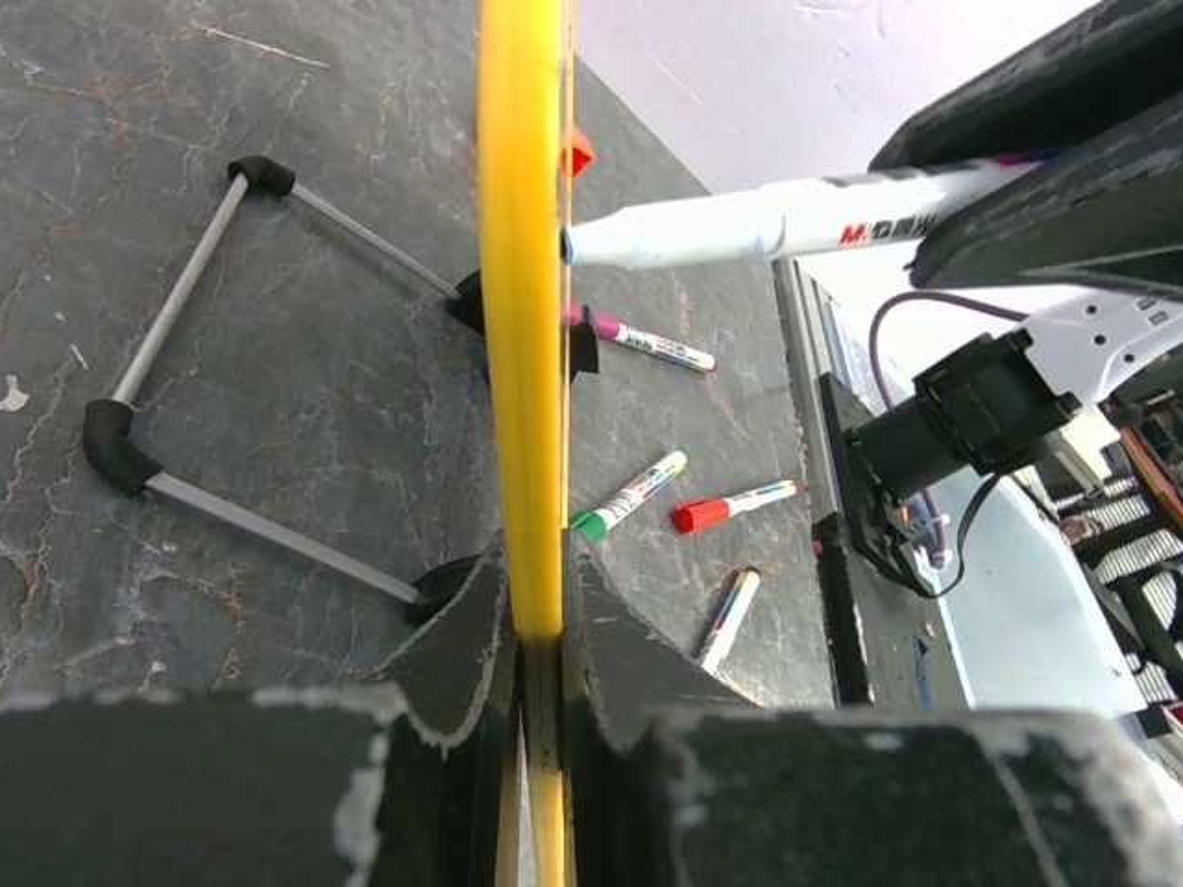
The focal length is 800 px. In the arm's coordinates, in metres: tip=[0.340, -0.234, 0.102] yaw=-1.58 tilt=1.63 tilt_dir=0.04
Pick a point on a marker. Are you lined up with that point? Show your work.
Marker: pixel (756, 218)
Spot straight below the gripper: (312, 723)
Offset right in the picture: about -0.018 m (as if seen from straight overhead; perspective puts the point's pixel right of the landing spot)
Offset up in the picture: about 0.004 m
Picture right, in the arm's axes = (cos(yaw), sin(yaw)) = (cos(-1.58), sin(-1.58)) = (-0.009, -1.000)
Picture up, in the arm's axes = (-sin(yaw), cos(yaw)) = (1.000, -0.009)
Move = offset right * picture right + offset up * picture up = -0.018 * (-0.009, -1.000) + 0.004 * (1.000, -0.009) = (0.004, 0.018) m
New position = tip + move = (0.340, -0.234) + (0.004, 0.018) = (0.344, -0.216) m
Distance to move = sqrt(0.004^2 + 0.018^2) = 0.018 m
Lined up (within 0.02 m)? 0.018 < 0.02, so yes
